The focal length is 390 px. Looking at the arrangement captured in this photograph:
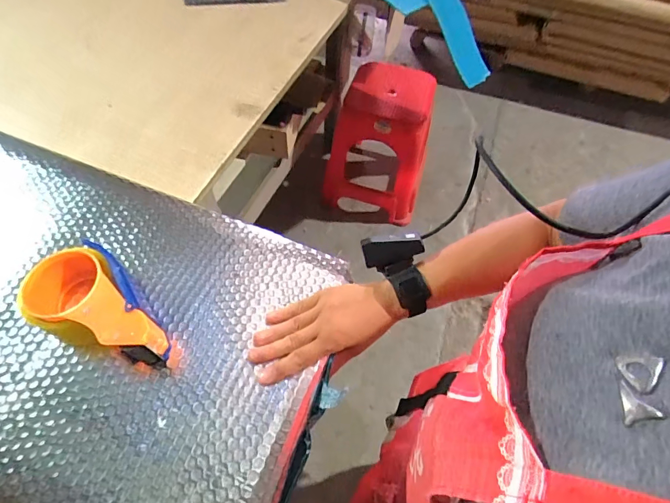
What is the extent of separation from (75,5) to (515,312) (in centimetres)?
105.0

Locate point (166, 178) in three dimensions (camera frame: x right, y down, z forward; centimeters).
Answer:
(-29.6, -12.8, 69.0)

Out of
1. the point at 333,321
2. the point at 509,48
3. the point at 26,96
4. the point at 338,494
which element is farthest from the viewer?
the point at 509,48

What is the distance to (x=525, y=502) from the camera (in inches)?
8.48

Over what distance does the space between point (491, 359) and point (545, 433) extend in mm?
56

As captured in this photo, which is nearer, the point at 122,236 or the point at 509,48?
the point at 122,236

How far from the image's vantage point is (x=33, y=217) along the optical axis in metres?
0.499

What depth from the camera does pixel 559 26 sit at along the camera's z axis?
196.7 centimetres

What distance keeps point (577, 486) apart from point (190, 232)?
1.532 ft

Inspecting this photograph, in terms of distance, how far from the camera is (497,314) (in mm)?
300

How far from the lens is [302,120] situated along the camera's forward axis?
4.064ft

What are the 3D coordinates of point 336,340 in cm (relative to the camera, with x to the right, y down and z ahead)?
(0.2, 9.6, 42.3)

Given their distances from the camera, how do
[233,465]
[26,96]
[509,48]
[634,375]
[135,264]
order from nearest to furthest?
1. [634,375]
2. [233,465]
3. [135,264]
4. [26,96]
5. [509,48]

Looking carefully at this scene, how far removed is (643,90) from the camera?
188.3 cm

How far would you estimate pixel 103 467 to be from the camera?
374 mm

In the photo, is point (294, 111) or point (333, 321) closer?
point (333, 321)

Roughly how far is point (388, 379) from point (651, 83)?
74.19 inches

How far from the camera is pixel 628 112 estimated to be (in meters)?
1.997

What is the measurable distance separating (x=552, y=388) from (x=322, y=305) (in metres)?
0.250

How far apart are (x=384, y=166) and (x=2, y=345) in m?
1.656

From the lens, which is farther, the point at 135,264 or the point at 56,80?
the point at 56,80

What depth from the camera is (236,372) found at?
1.364 feet

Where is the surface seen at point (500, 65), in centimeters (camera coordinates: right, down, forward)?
(88.0, -98.9, 209.3)
